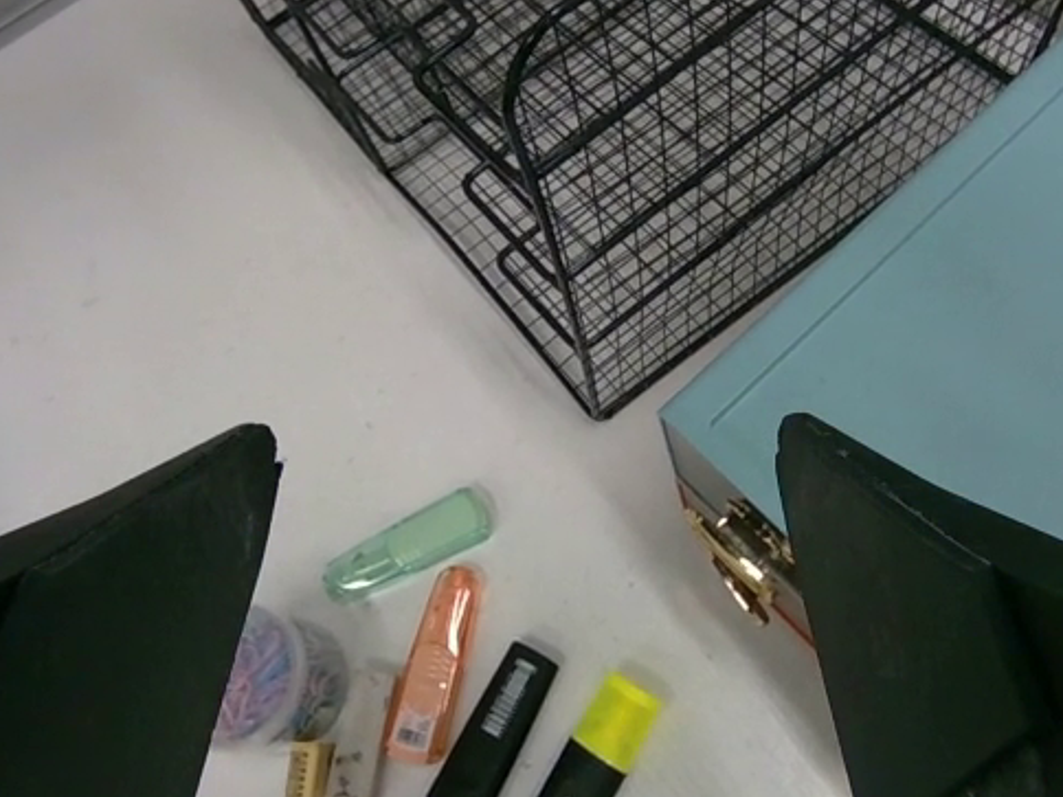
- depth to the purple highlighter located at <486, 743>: 36.4 centimeters
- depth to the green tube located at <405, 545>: 41.2 centimeters
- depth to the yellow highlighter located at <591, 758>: 35.2 centimeters
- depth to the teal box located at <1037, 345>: 26.3 centimeters
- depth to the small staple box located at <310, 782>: 36.3 centimeters
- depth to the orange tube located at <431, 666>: 38.4 centimeters
